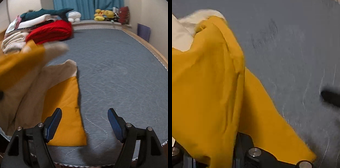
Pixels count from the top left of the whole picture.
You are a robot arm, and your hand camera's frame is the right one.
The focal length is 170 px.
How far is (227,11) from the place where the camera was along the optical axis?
53.5cm

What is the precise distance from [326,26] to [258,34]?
0.883ft

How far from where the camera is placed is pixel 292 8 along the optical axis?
1.957ft

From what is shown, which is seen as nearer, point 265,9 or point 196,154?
point 196,154

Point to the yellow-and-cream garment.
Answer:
(188, 86)

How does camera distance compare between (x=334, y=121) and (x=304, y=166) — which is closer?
(x=304, y=166)

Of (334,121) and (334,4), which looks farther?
(334,4)

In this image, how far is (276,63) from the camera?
0.407 meters

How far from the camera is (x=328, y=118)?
33.2cm

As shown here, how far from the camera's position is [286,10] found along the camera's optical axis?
0.580 meters

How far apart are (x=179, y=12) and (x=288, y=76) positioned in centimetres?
43.9

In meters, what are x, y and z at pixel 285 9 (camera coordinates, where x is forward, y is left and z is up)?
(0.585, -0.124, 0.271)

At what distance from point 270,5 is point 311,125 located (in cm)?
46.0

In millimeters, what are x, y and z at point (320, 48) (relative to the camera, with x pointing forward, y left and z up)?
(465, -194, 99)

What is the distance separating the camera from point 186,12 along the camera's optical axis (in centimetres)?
51.9

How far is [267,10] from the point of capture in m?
0.566

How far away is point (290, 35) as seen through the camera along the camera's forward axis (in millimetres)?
485

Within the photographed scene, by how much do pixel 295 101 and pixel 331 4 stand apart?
60.0 centimetres
